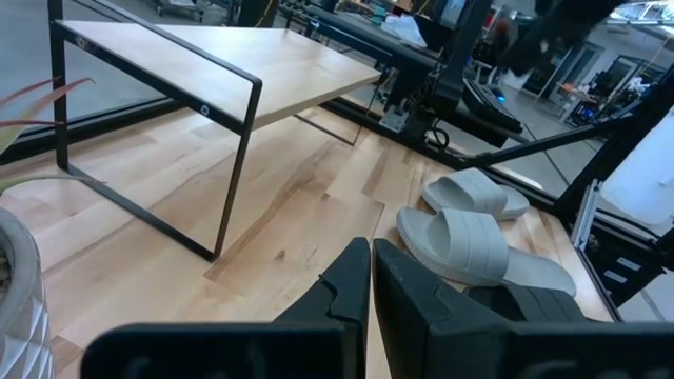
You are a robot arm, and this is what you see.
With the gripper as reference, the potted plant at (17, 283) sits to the left.
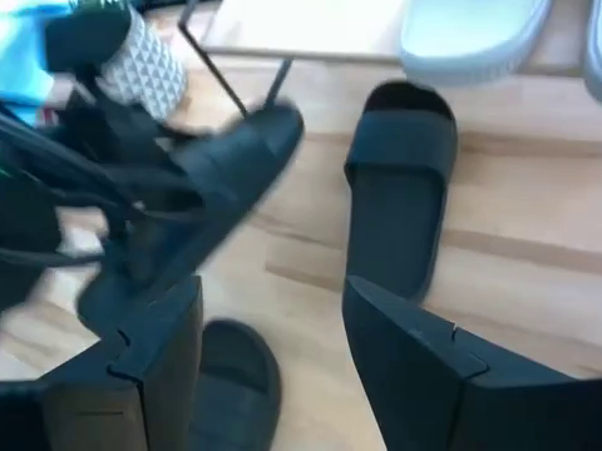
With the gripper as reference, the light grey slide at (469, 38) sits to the right.
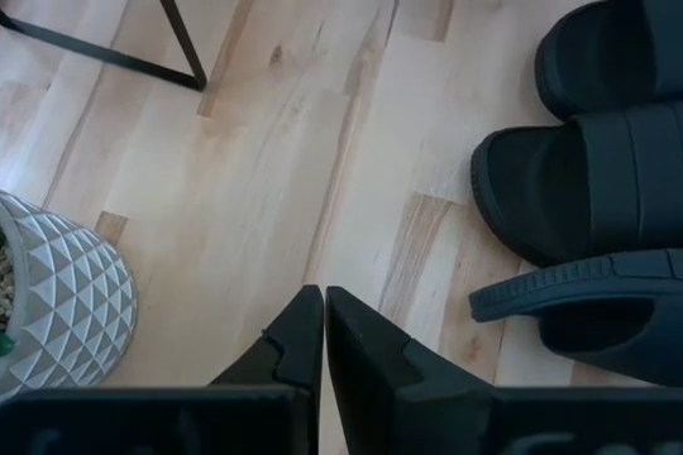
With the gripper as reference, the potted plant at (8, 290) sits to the left.
